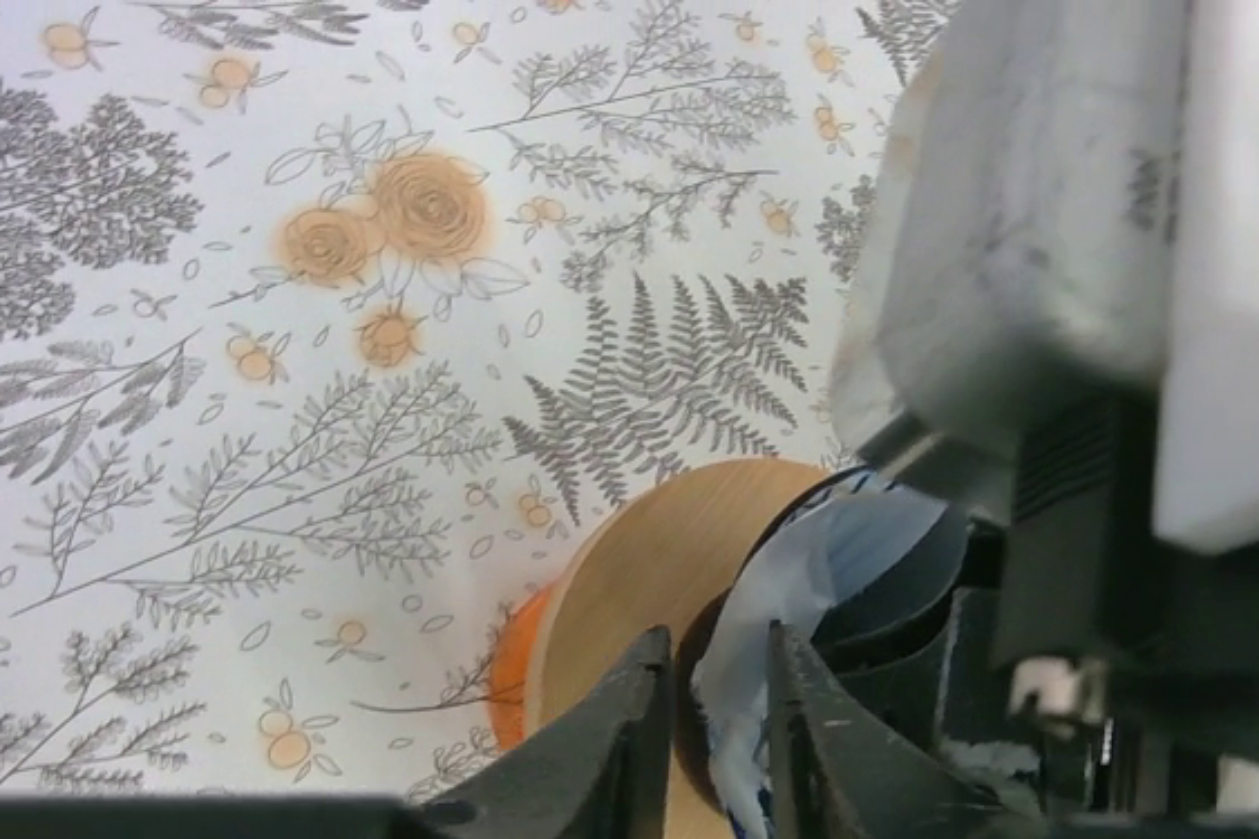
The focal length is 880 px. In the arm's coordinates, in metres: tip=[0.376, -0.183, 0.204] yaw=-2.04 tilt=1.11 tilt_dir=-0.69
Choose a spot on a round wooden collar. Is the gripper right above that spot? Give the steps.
Round wooden collar: at (638, 602)
Going straight down, the gripper lands at: (700, 655)
Offset right in the image ≈ 0.003 m
Offset up in the image ≈ 0.015 m
Image right, in the arm's axes = (cos(yaw), sin(yaw)) = (cos(-2.04), sin(-2.04)) = (-0.452, -0.892)
Image up, in the arm's axes = (-sin(yaw), cos(yaw)) = (0.892, -0.452)
Move = offset right × image right + offset up × image up = 0.003 × (-0.452, -0.892) + 0.015 × (0.892, -0.452) = (0.012, -0.009) m
New position = tip + move = (0.376, -0.183) + (0.012, -0.009) = (0.388, -0.192) m
Length of the move = √(0.012² + (-0.009)²) = 0.015 m
Lined up (within 0.02 m)? 0.015 < 0.02, so yes
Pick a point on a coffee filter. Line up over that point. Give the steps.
Coffee filter: at (772, 598)
Going straight down, the gripper lands at: (700, 655)
Offset right in the image ≈ 0.014 m
Offset up in the image ≈ 0.012 m
Image right, in the arm's axes = (cos(yaw), sin(yaw)) = (cos(-2.04), sin(-2.04)) = (-0.452, -0.892)
Image up, in the arm's axes = (-sin(yaw), cos(yaw)) = (0.892, -0.452)
Move = offset right × image right + offset up × image up = 0.014 × (-0.452, -0.892) + 0.012 × (0.892, -0.452) = (0.004, -0.018) m
New position = tip + move = (0.376, -0.183) + (0.004, -0.018) = (0.380, -0.201) m
Length of the move = √(0.004² + (-0.018)²) = 0.018 m
Already lined up (within 0.02 m)? 0.018 < 0.02, so yes
